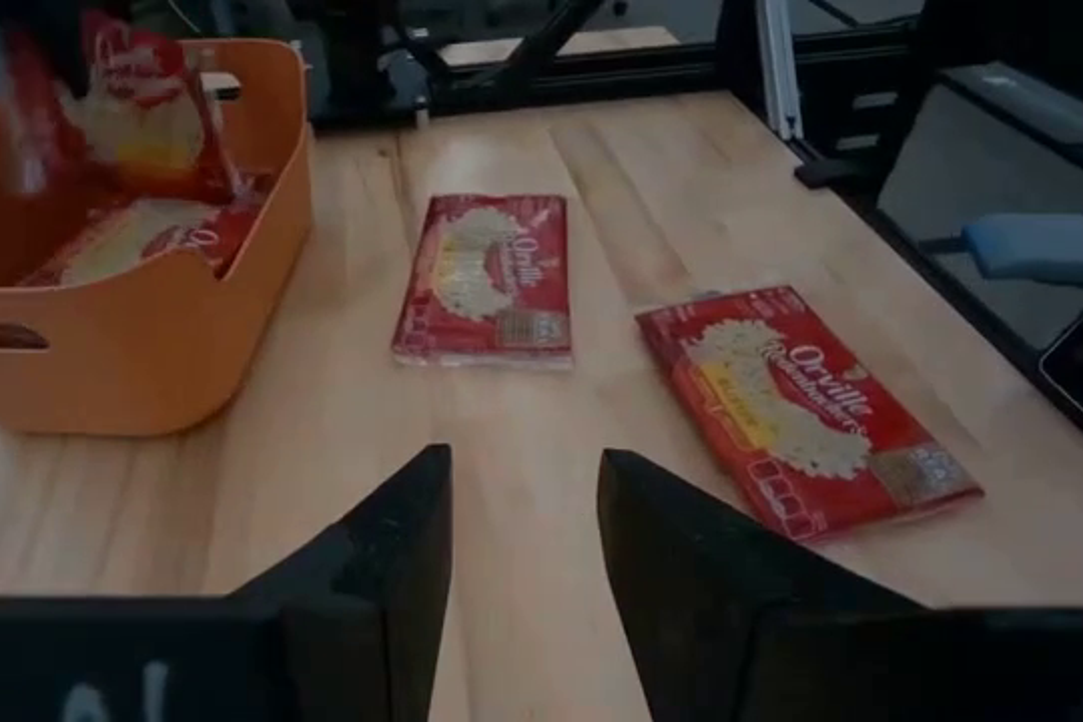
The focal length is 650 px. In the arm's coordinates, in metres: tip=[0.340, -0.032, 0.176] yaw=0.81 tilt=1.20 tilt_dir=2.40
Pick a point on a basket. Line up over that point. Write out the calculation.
Basket: pixel (131, 343)
Where the gripper would land: below the image
Gap right in the image ≈ -0.169 m
Gap up in the image ≈ 0.153 m
Image right, in the arm's axes = (cos(yaw), sin(yaw)) = (cos(0.81), sin(0.81)) = (0.689, 0.724)
Image up, in the arm's axes = (-sin(yaw), cos(yaw)) = (-0.724, 0.689)
Move = gap right × image right + gap up × image up = -0.169 × (0.689, 0.724) + 0.153 × (-0.724, 0.689) = (-0.227, -0.017) m
Goal = tip + move = (0.340, -0.032) + (-0.227, -0.017) = (0.113, -0.049) m
Distance to move = √((-0.227)² + (-0.017)²) = 0.228 m
Already lined up (within 0.02 m)? 0.228 ≥ 0.02, so no
